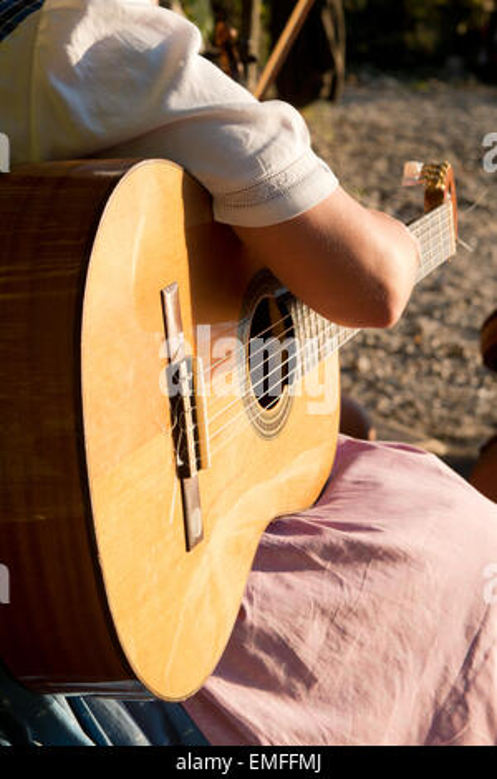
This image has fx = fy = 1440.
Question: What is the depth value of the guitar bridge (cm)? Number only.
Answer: 97.8

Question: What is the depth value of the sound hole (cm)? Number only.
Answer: 113.2

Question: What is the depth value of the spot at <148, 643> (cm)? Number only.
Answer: 94.0

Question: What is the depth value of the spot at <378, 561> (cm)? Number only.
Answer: 105.8

